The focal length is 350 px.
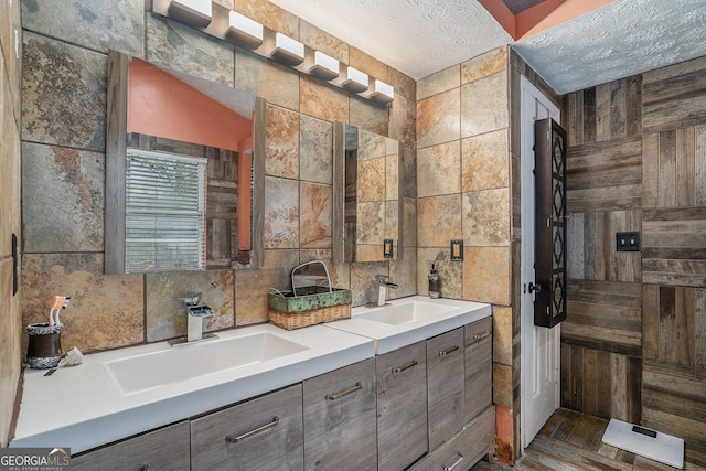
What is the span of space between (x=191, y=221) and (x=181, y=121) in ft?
1.28

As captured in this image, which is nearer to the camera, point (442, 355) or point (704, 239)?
point (442, 355)

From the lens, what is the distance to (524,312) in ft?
7.07

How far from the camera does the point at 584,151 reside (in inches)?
103

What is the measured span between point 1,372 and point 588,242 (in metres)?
3.08

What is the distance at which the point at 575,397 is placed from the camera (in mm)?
2623

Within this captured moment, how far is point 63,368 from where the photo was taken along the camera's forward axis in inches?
41.1

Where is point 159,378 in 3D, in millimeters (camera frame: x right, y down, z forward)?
(-677, 501, 1217)

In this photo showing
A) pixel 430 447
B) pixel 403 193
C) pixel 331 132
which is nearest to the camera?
pixel 430 447

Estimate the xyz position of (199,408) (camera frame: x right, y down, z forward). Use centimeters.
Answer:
(-39, 44, 89)

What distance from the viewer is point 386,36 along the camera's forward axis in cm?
195

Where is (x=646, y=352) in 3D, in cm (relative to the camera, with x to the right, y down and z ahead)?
(197, 78, 234)

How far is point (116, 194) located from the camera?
48.3 inches

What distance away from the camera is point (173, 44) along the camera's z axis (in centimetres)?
139

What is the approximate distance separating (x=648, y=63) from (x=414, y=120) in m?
1.50

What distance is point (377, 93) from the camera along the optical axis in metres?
2.14

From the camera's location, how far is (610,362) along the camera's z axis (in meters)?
2.48

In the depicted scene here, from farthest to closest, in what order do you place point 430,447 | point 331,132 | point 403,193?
1. point 403,193
2. point 331,132
3. point 430,447

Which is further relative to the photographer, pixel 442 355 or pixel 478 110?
pixel 478 110

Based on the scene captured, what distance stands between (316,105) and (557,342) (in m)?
2.45

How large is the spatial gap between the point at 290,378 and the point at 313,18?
1702mm

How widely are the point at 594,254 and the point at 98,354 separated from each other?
2.98 metres
